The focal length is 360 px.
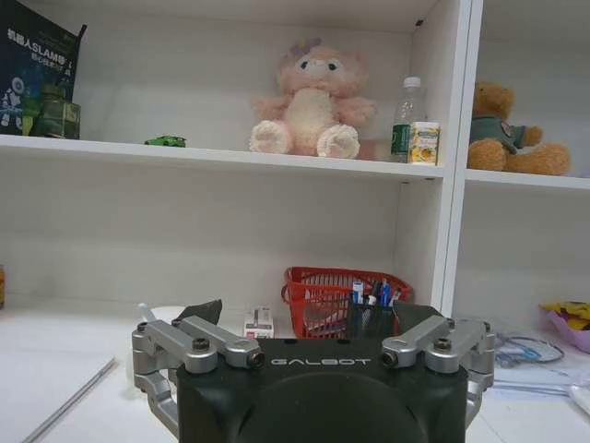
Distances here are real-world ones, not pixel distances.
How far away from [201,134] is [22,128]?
34.8 centimetres

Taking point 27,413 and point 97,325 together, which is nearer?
point 27,413

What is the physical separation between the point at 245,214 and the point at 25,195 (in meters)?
0.521

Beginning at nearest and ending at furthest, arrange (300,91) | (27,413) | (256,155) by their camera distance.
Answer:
(27,413) → (256,155) → (300,91)

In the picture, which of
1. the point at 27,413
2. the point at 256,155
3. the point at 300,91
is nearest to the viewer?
the point at 27,413

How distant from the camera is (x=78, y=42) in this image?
750 mm

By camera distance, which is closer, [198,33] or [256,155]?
[256,155]

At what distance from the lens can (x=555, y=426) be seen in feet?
1.568

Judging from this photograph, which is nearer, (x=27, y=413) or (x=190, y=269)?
(x=27, y=413)

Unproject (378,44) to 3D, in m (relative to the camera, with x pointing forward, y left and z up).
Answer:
(0.827, -0.203, 0.415)

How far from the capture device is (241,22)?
32.16 inches

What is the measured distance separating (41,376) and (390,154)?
2.357ft

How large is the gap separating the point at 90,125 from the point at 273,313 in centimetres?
61.0

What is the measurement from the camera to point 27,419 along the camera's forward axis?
0.401 metres

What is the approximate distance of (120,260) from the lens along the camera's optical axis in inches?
33.72

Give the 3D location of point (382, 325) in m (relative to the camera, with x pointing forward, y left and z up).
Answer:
(0.601, -0.153, -0.167)

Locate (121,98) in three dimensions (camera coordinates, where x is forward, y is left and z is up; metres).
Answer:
(0.828, 0.391, 0.292)

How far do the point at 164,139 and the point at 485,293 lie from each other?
80.4 cm

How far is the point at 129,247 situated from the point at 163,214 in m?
0.115

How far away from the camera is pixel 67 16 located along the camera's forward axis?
0.812 m

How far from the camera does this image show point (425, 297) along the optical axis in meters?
0.654

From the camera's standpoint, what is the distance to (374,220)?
0.853 meters

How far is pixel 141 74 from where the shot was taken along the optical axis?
824 mm
